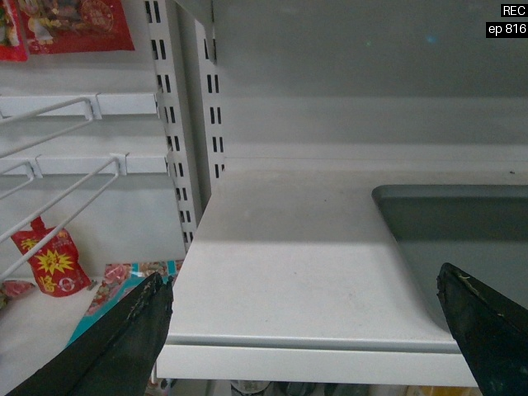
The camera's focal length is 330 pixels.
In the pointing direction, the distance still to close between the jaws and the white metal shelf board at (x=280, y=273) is eighteen centimetres.
